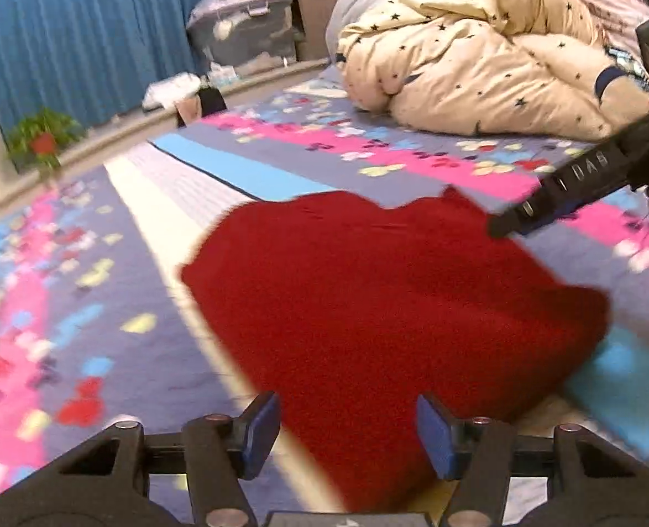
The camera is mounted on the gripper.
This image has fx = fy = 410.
The spot at pixel (25,115) appears at a camera distance of 195.1 cm.
Relative to the spot at pixel (401,152), the spot at pixel (315,41) is further back by 144.6 cm.
Measured point to point, the spot at pixel (354,67) and the spot at pixel (4,364) are 92.6 cm apart.
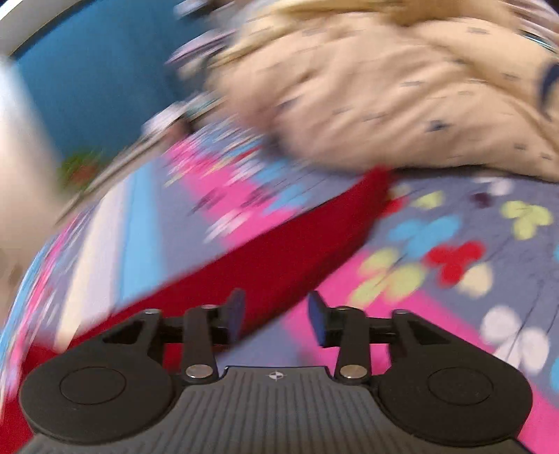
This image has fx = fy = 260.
The spot at pixel (95,386) appears at a camera distance of 4.3 cm.
Relative to the spot at pixel (445,81), the spot at pixel (78,159) is further back by 128.8 cm.
Measured point to point, the spot at pixel (137,68) and the spot at pixel (299,276) are 246.8 cm apart.
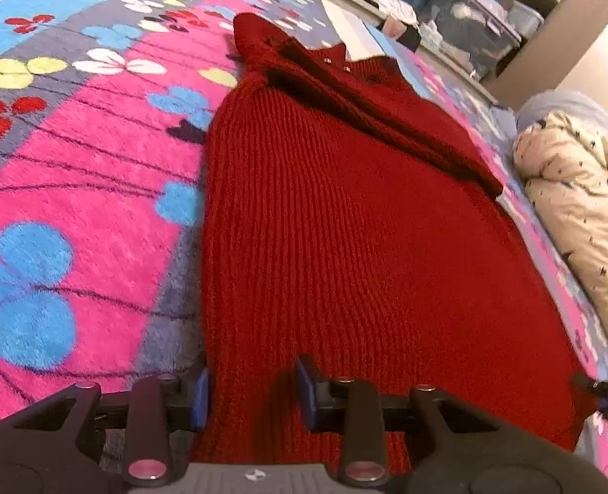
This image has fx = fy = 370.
The spot at pixel (88,59) appears at a camera distance of 25.6 cm.
Relative to the spot at pixel (7,83), the spot at pixel (404,131) is further back by 25.6 cm.
Measured point to point, the spot at pixel (378,98) and the spot at pixel (404,131) are 5.6 cm apart.
